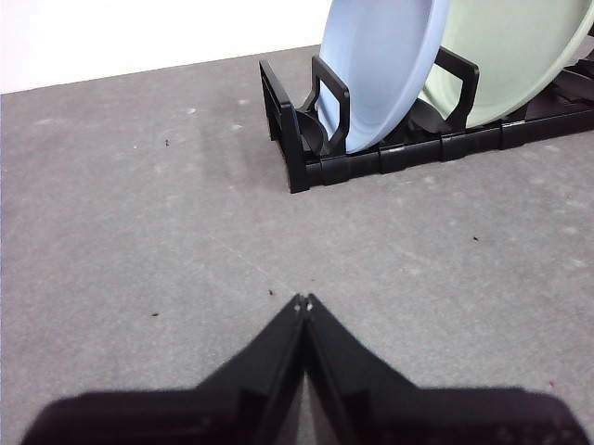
Q1. Range to pixel (47, 298)?
A: 7in B: 18in C: 11in D: 4in
A1. C

Q2. Between pixel (275, 304) and pixel (410, 33), what's closest to the camera?
A: pixel (275, 304) B: pixel (410, 33)
A2. A

Q3. Is distance camera to pixel (50, 103) smaller than 30in?
A: No B: Yes
A3. B

Q4. Guess how far pixel (213, 36) is from the lens.
A: 26in B: 42in
A4. A

